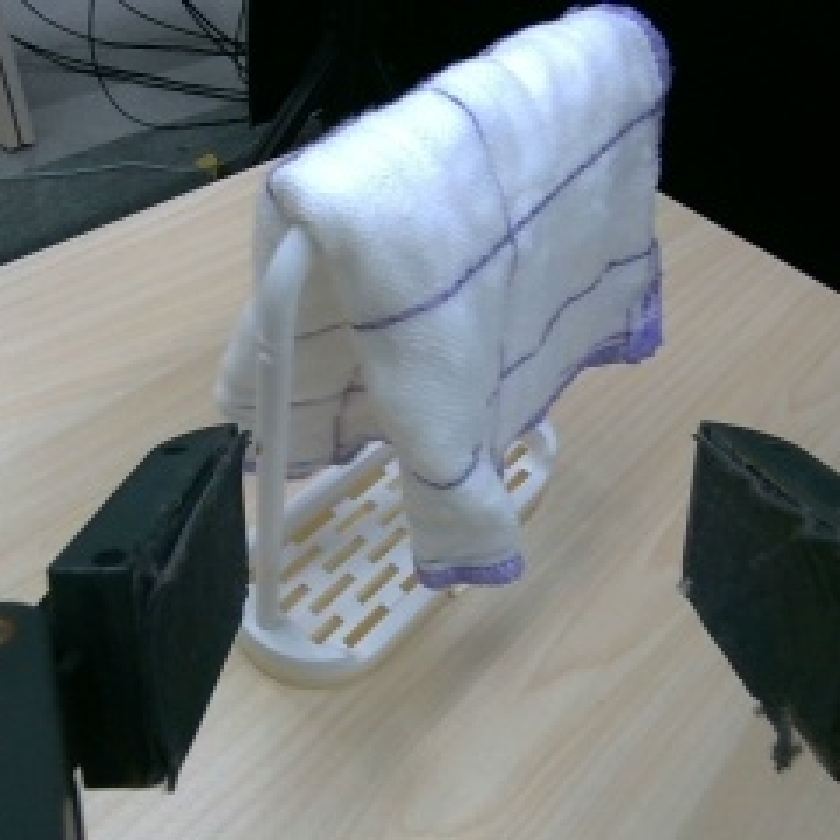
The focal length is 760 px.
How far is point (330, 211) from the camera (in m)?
0.141
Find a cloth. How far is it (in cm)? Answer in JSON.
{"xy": [467, 201], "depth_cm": 15.9}
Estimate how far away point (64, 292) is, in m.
0.394
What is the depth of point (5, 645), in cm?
6.3
